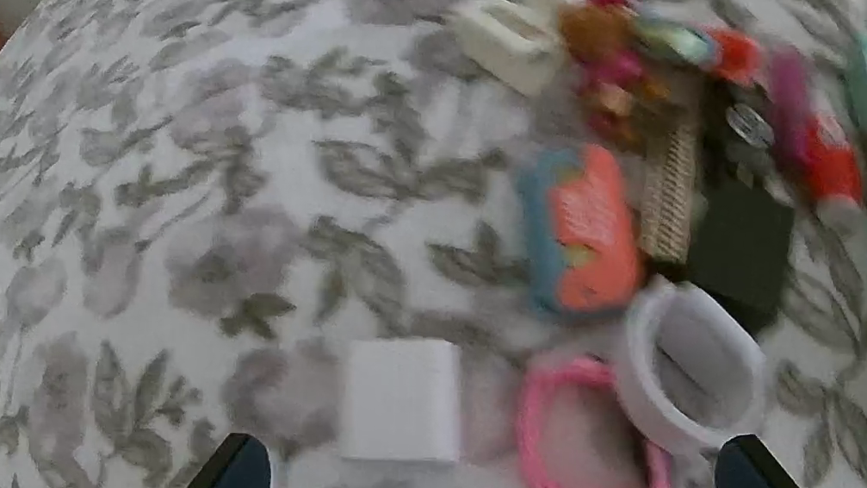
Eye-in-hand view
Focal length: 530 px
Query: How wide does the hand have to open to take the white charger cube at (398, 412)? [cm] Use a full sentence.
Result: The real-world width of the white charger cube at (398, 412) is close to 4.0cm.
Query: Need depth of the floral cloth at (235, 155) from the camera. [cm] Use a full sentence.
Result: From the look of it, the floral cloth at (235, 155) is 25.8cm from the camera.
